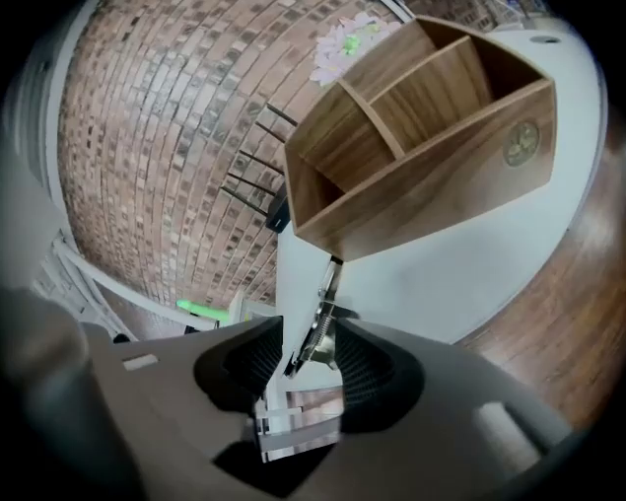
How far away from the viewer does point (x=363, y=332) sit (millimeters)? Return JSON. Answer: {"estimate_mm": 71}
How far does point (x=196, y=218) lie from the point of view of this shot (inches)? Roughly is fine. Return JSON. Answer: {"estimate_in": 23}
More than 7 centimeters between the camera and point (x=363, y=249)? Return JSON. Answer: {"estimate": true}
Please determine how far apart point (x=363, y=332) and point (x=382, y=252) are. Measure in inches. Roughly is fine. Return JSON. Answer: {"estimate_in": 3}
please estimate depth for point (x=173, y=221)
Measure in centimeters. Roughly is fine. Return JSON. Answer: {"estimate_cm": 56}
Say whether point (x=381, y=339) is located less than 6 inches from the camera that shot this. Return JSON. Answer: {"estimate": true}
